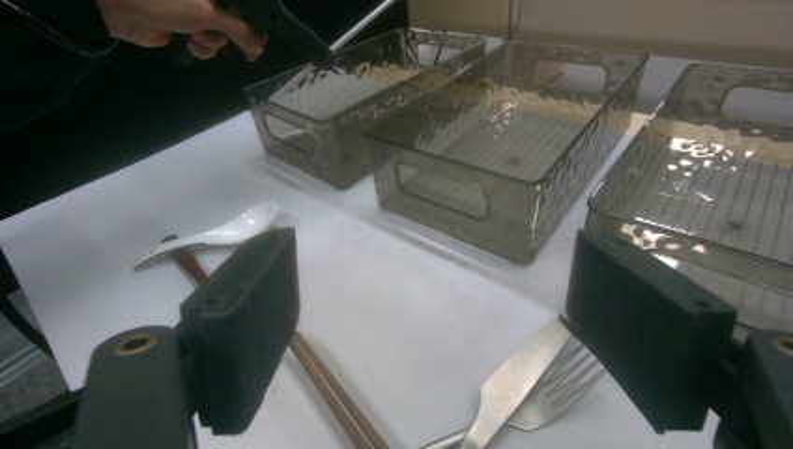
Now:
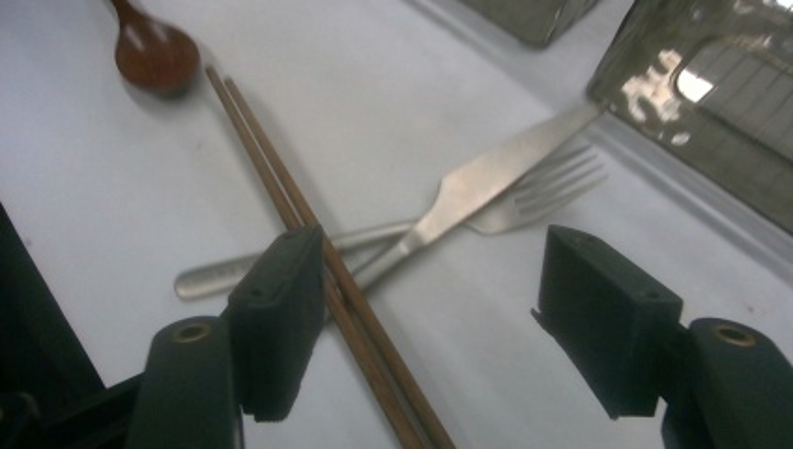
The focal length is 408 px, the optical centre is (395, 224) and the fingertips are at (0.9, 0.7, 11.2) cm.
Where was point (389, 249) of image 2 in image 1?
out of view
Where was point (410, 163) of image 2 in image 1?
[450, 377]
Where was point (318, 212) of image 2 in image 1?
[384, 434]
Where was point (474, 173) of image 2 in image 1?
[504, 377]
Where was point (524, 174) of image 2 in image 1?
[545, 371]
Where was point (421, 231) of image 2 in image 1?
[474, 437]
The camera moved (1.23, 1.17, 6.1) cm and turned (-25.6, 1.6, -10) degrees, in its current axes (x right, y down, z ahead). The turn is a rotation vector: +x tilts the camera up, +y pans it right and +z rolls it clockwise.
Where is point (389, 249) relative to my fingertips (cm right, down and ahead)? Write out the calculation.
In image 1: out of view, so can't triangulate
Depth: about 17.7 cm
Right of the camera = (x - centre x) * depth / focal length = (389 - 395) * 17.7 / 408 = -0.3 cm
Down from the camera = (y - centre y) * depth / focal length = (249 - 224) * 17.7 / 408 = 1.1 cm
Offset = (right, down, depth) - fingertips = (-0.3, 1.1, 17.7) - (0.9, 0.7, 11.2) = (-1.2, 0.4, 6.5) cm
Between the fingers? no
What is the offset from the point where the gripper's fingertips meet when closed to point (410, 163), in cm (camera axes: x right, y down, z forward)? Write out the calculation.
In image 1: (450, 377)
Lens distortion: small
Corrected for the turn = (450, 377) rotated by (25.6, -1.6, 10) degrees = (425, 194)
Shift in y = 194 - 163 = 31 px
Pixels from centre = 194 - 224 = -30 px
Depth = (focal length * move down - pixels from centre * move ahead) / shift = (408 * 1.17 - (-30) * 6.1) / 31 = (477.36 - (-183)) / 31 = 660.36 / 31 = 21.3 cm
Right of the camera = (x - centre x) * depth / focal length = (410 - 395) * 21.3 / 408 = 0.8 cm
Down from the camera = (y - centre y) * depth / focal length = (163 - 224) * 21.3 / 408 = -3.2 cm
Offset = (right, down, depth) - fingertips = (0.8, -3.2, 21.3) - (0.9, 0.7, 11.2) = (-0.1, -3.9, 10.1) cm
Between the fingers? no
